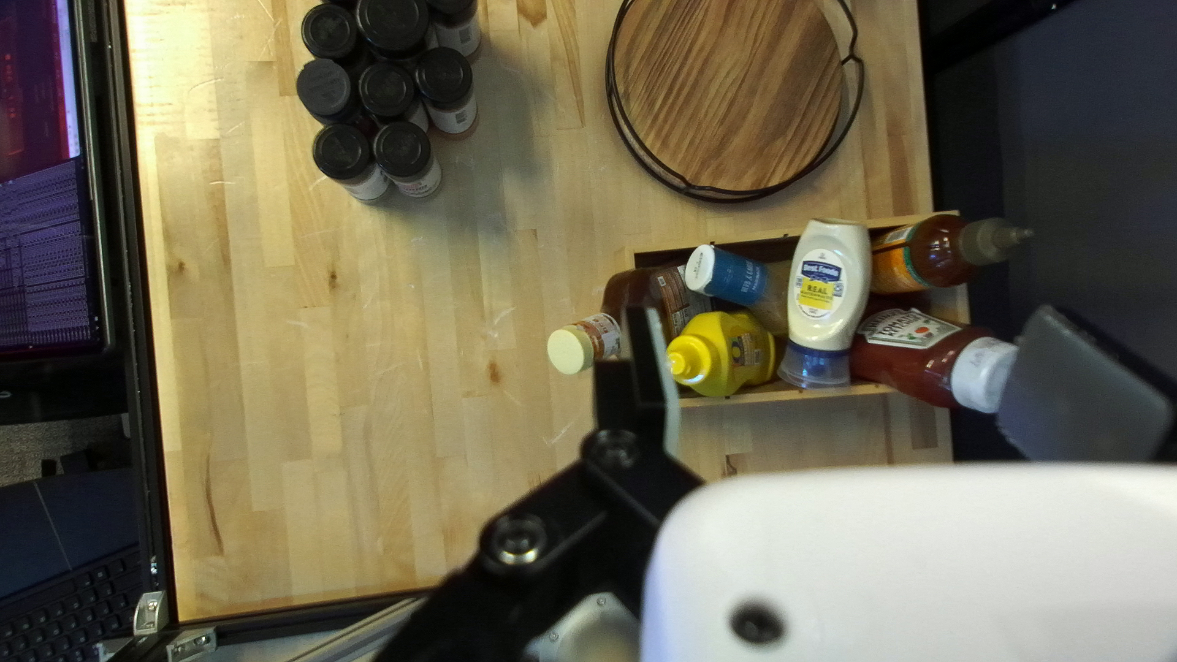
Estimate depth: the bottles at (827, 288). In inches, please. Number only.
20.2

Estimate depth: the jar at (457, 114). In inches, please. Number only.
21.4

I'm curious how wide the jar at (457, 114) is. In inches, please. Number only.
1.5

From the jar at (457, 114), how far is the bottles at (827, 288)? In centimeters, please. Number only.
33.7

